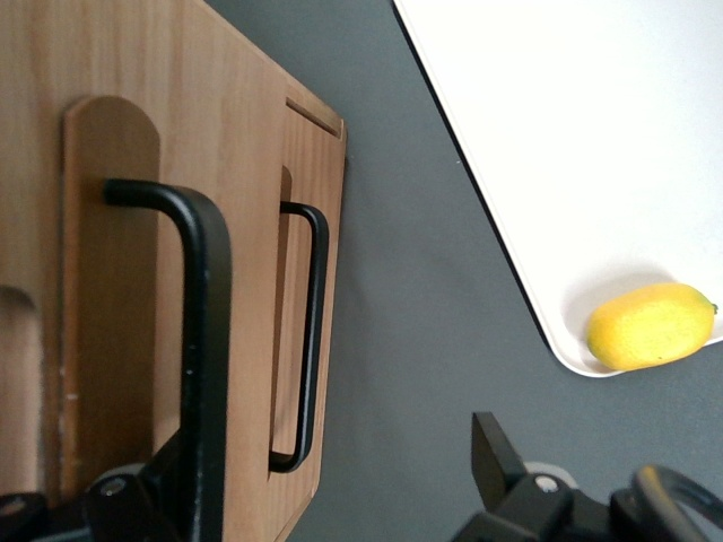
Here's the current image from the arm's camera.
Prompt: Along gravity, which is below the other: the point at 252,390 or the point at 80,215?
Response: The point at 252,390.

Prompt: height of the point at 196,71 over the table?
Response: 8.9 inches.

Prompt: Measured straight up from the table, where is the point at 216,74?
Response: 8.3 inches.

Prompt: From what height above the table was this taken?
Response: 14.7 inches.

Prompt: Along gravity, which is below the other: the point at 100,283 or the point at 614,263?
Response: The point at 614,263.

